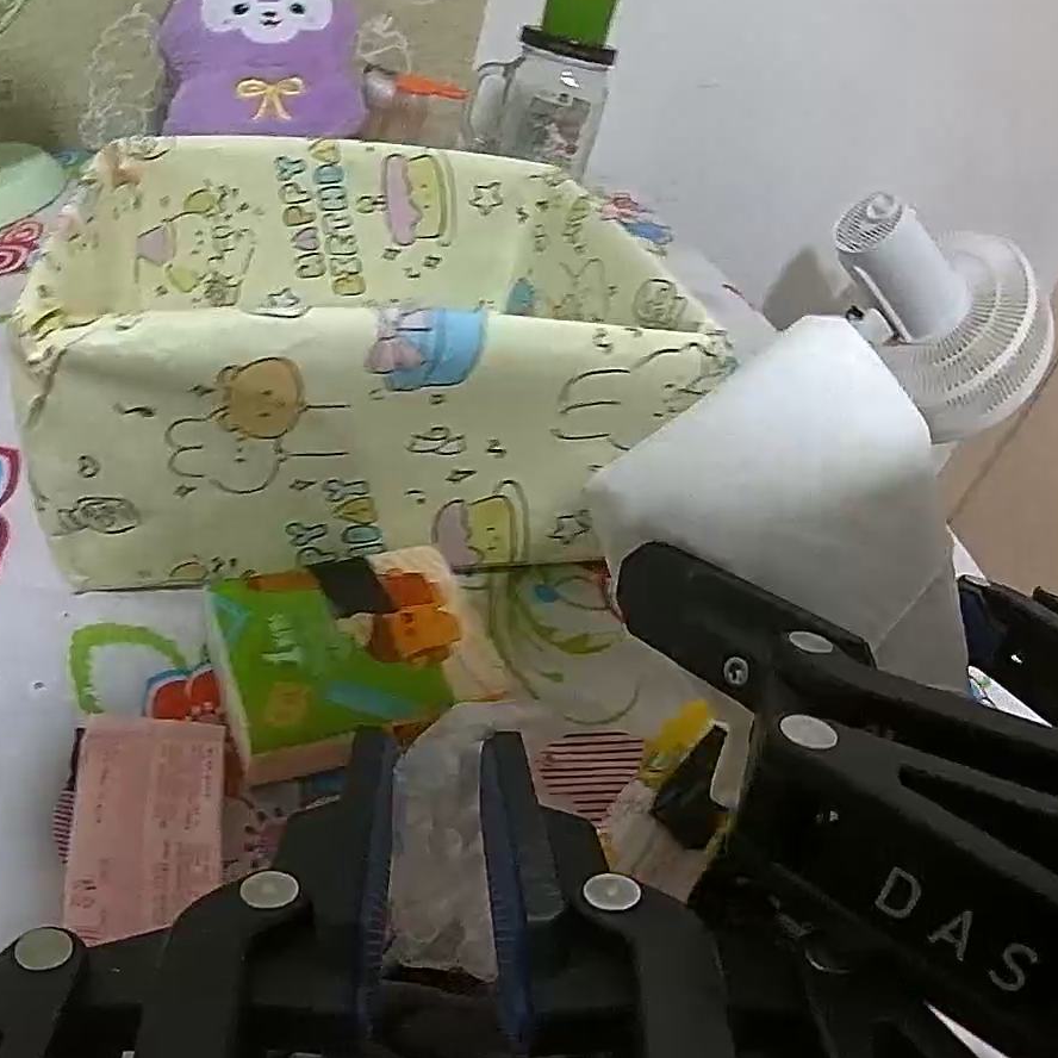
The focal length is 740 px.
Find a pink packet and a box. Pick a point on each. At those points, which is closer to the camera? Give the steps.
Pink packet: pixel (145, 827), depth ≈ 16.3 cm
Box: pixel (331, 649), depth ≈ 18.9 cm
Compare the depths: 16.3 < 18.9
Closer to the camera: pink packet
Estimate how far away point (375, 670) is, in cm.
18.8
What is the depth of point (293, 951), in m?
0.071
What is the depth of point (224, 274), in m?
0.286
